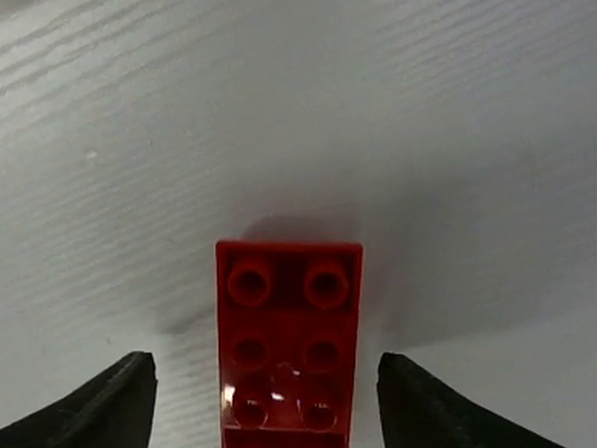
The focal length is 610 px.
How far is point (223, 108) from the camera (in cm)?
13.8
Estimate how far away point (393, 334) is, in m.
0.156
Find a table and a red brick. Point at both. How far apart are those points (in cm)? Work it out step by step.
Table: pixel (546, 145), depth: about 13.6 cm
Red brick: pixel (288, 362), depth: about 13.9 cm
Difference across the image: about 7.6 cm
Depth difference = 13.9 - 13.6 = 0.3 cm
Straight-line distance = sqrt(difference across the image^2 + depth difference^2) = sqrt(7.6^2 + 0.3^2) = 7.6 cm
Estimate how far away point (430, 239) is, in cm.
14.6
